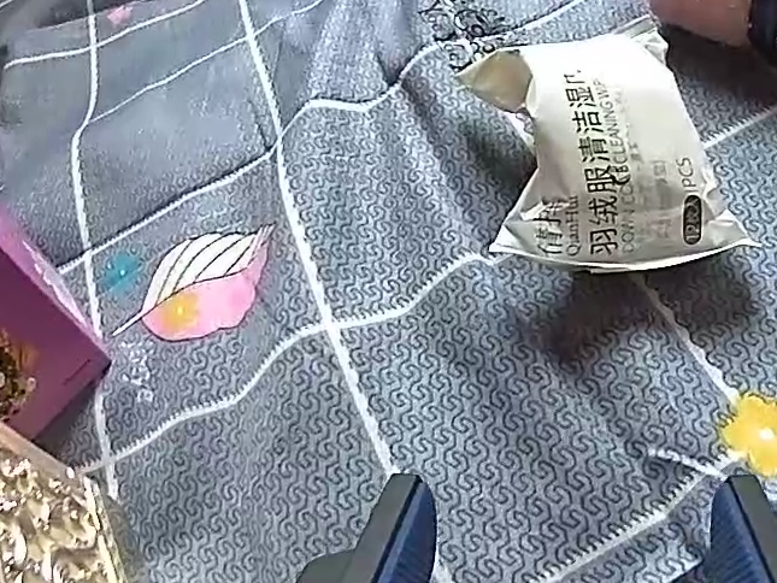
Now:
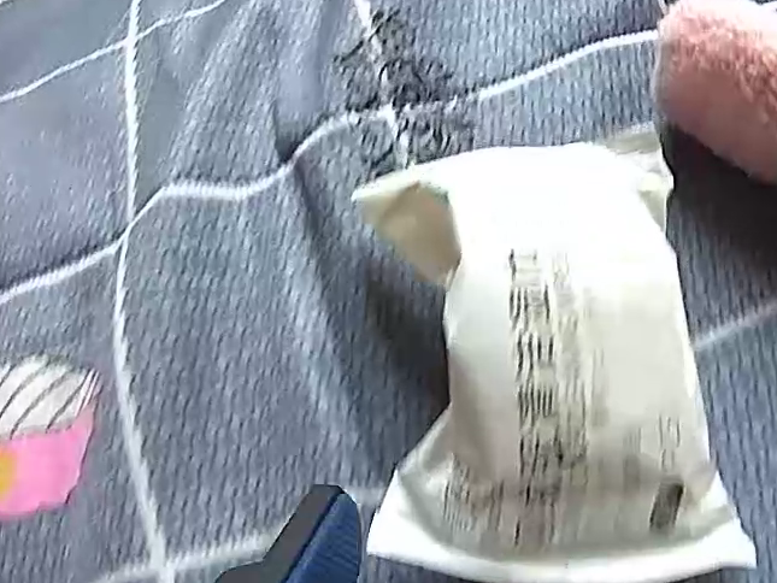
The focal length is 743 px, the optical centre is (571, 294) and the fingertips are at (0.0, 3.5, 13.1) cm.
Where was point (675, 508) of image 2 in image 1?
[699, 223]
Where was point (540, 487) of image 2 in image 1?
[602, 201]
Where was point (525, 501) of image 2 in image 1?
[594, 214]
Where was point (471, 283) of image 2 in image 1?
[540, 92]
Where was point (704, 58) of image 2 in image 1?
out of view
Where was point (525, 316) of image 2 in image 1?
[578, 102]
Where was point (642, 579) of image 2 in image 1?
[684, 268]
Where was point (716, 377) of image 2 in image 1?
[719, 163]
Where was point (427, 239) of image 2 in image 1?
[507, 81]
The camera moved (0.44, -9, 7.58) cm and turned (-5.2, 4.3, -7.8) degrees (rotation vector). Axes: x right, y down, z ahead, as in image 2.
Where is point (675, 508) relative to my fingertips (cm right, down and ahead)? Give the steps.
In image 1: (699, 223)
Lens distortion: small
With the camera's turn undone = (699, 223) rotated by (5.2, -4.3, 7.8) degrees = (657, 170)
Disparity in y = 170 - 508 = -338 px
Pixels from centre = 170 - 294 = -124 px
Depth = (focal length · move down - pixels from centre · move ahead) / disparity = (743 · (-9) - (-124) · 7.58) / (-338) = (-6687 - (-939.92)) / (-338) = -5747.08 / (-338) = 17.0 cm
Right of the camera ≈ 2.5 cm
Down from the camera ≈ 5.1 cm
From the fingertips = (right, down, depth) - fingertips = (2.5, 5.1, 17.0) - (0.0, 3.5, 13.1) = (2.5, 1.6, 3.9) cm
Would the fingertips close on that exact spot? no
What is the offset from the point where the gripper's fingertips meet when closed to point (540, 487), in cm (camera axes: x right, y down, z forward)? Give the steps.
In image 1: (602, 201)
Lens distortion: small
With the camera's turn undone = (602, 201) rotated by (5.2, -4.3, 7.8) degrees = (564, 133)
Disparity in y = 133 - 487 = -354 px
Pixels from centre = 133 - 294 = -161 px
Depth = (focal length · move down - pixels from centre · move ahead) / disparity = (743 · (-9) - (-161) · 7.58) / (-354) = (-6687 - (-1220.38)) / (-354) = -5466.62 / (-354) = 15.4 cm
Right of the camera = (x - centre x) · depth / focal length = (540 - 571) · 15.4 / 743 = -0.6 cm
Down from the camera = (y - centre y) · depth / focal length = (487 - 294) · 15.4 / 743 = 4.0 cm
From the fingertips = (right, down, depth) - fingertips = (-0.6, 4.0, 15.4) - (0.0, 3.5, 13.1) = (-0.6, 0.5, 2.3) cm
Would the fingertips close on that exact spot? no
